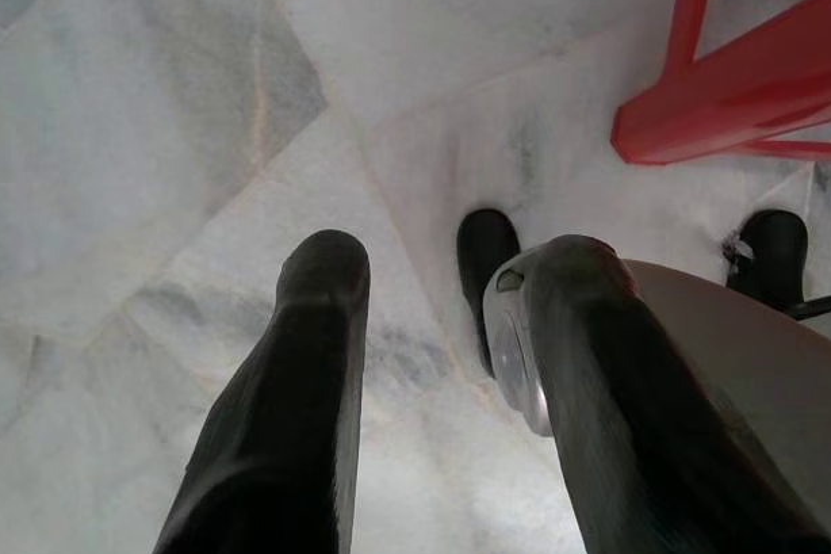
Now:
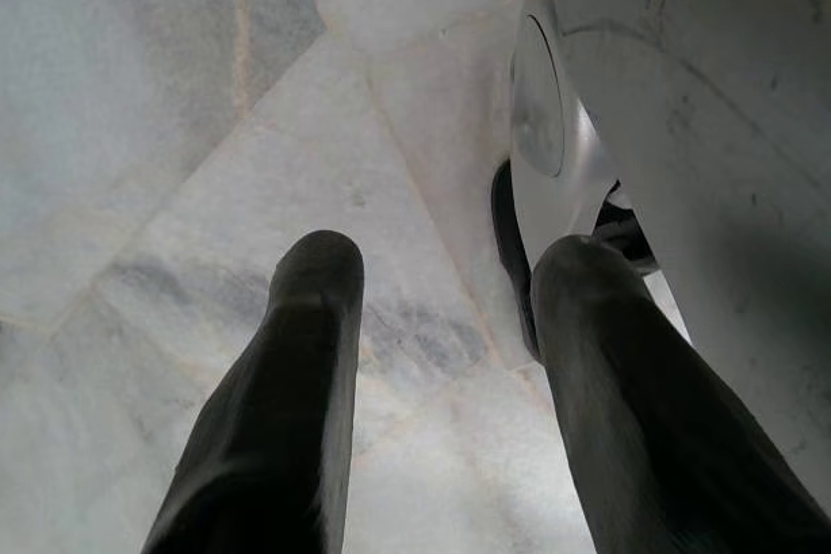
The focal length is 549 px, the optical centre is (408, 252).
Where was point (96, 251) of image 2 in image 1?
[128, 278]
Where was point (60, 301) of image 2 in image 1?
[93, 320]
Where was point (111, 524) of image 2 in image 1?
[124, 519]
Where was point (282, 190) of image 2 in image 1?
[287, 232]
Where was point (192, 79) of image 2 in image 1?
[218, 141]
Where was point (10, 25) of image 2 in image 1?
[71, 93]
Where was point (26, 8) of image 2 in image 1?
[85, 81]
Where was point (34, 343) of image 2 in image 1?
[68, 356]
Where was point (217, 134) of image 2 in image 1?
[236, 185]
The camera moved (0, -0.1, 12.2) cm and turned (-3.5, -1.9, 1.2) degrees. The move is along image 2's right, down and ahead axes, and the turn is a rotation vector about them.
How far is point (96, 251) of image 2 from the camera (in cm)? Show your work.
Same point in image 1: (128, 278)
Lens distortion: small
Corrected for the turn = (128, 278) rotated by (3.5, 1.9, -1.2) degrees = (151, 250)
Shift in x = 151 − 96 = 55 px
Pixels from centre = 151 − 408 = -257 px
Depth = (focal length × move right − pixels from centre × move ahead) ÷ shift = (549 × 0 − (-257) × 12.2) ÷ 55 = (0 − (-3135.4)) ÷ 55 = 3135.4 ÷ 55 = 57.0 cm
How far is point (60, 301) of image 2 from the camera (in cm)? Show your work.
Same point in image 1: (93, 320)
Lens distortion: small
Corrected for the turn = (93, 320) rotated by (3.5, 1.9, -1.2) degrees = (120, 291)
Shift in x = 120 − 60 = 60 px
Pixels from centre = 120 − 408 = -288 px
Depth = (focal length × move right − pixels from centre × move ahead) ÷ shift = (549 × 0 − (-288) × 12.2) ÷ 60 = (0 − (-3513.6)) ÷ 60 = 3513.6 ÷ 60 = 58.6 cm
